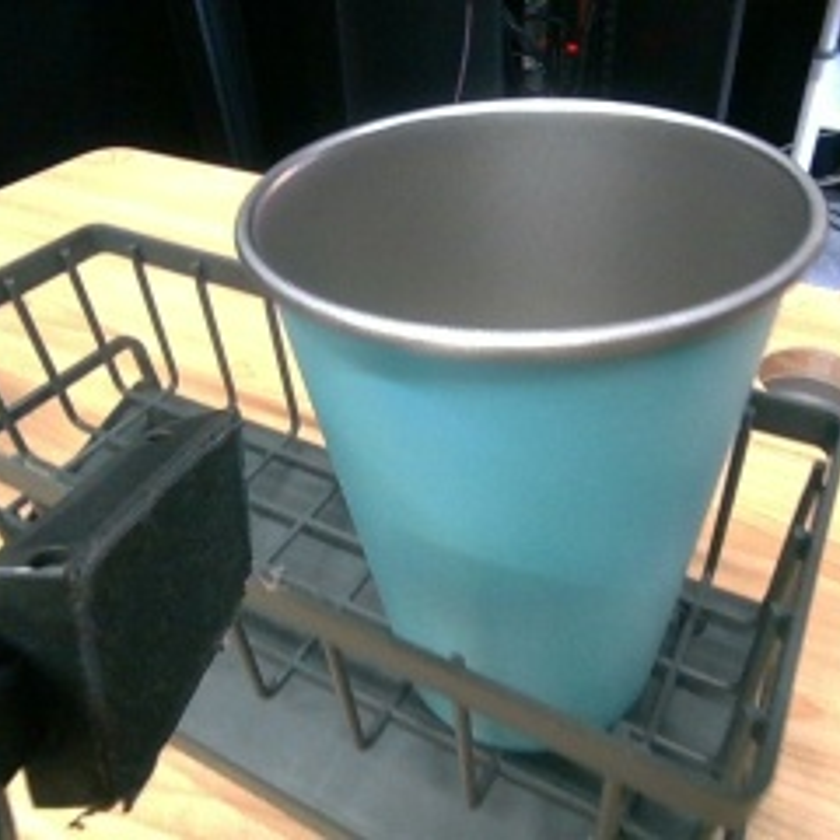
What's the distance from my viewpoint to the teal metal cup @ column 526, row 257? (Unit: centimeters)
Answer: Looks like 16 centimeters.
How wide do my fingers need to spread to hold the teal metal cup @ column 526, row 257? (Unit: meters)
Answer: Best guess: 0.07 meters.
